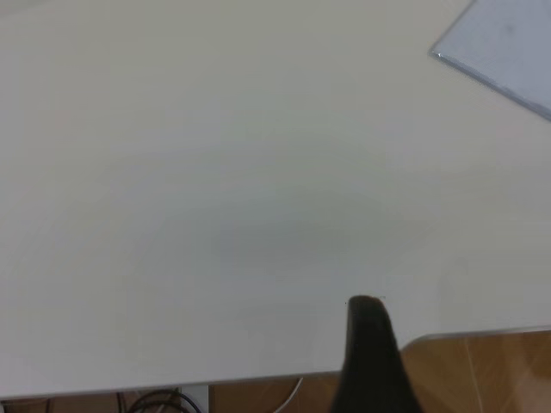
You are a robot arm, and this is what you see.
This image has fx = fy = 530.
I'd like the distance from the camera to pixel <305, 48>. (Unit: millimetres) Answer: 593
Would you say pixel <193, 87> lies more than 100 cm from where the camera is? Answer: No
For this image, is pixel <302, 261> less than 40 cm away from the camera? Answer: No
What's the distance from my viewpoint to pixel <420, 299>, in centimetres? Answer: 47.0
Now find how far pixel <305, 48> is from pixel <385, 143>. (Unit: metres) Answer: 0.148
